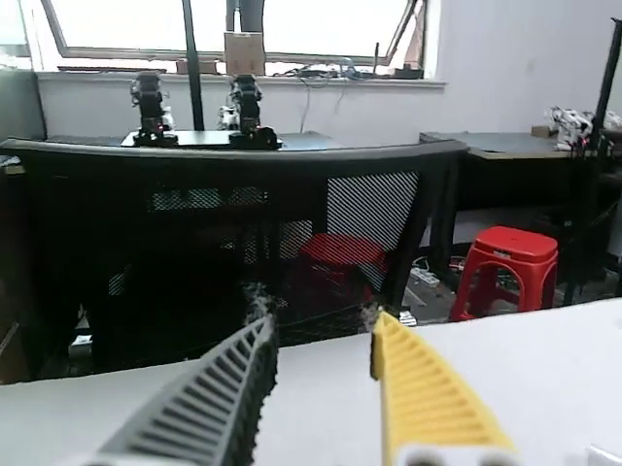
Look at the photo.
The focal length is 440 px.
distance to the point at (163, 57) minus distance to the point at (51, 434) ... 150 centimetres
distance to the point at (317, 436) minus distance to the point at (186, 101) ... -155 centimetres
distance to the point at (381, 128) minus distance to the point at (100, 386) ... 169 centimetres
